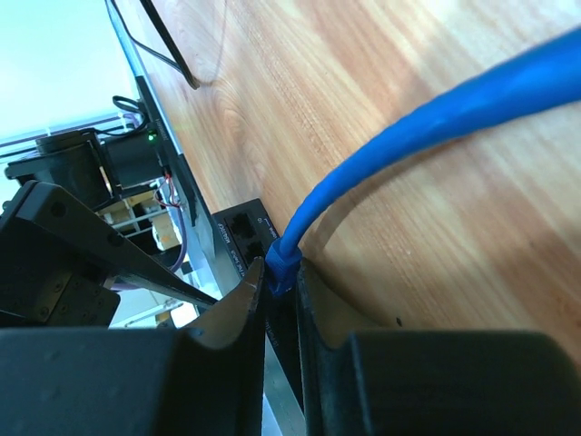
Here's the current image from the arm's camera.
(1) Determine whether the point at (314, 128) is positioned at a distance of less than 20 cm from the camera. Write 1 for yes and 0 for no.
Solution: 1
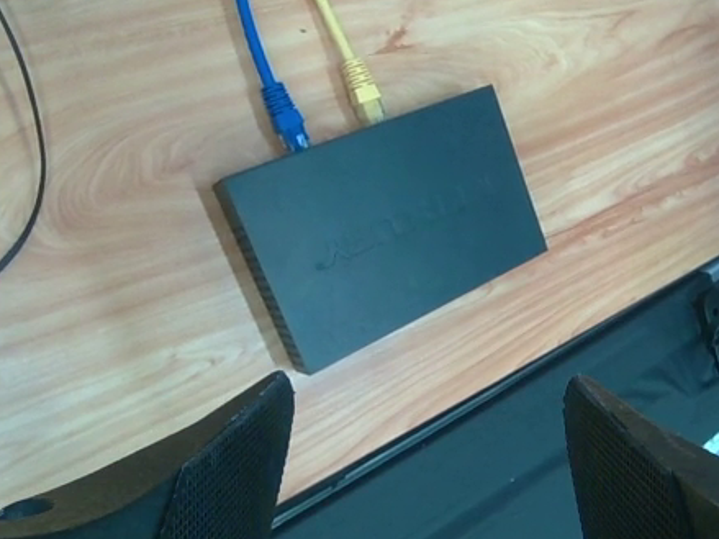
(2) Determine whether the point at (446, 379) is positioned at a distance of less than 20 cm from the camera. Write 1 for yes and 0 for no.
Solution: 0
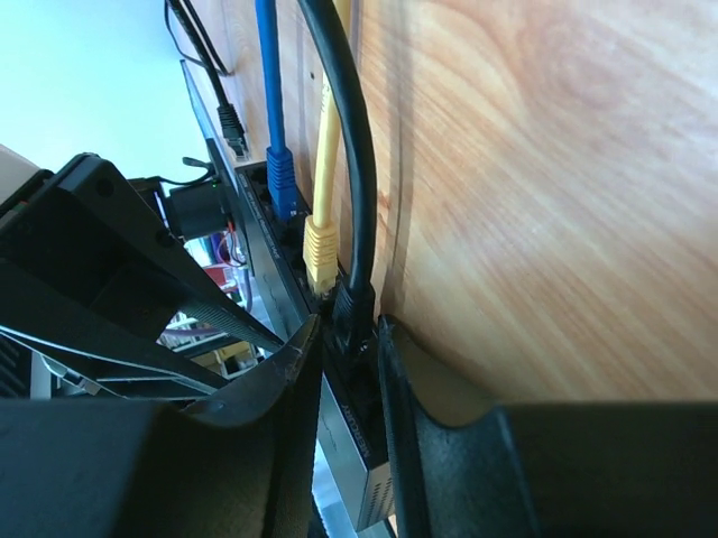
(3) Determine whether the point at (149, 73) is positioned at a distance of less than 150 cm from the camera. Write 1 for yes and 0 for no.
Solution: 1
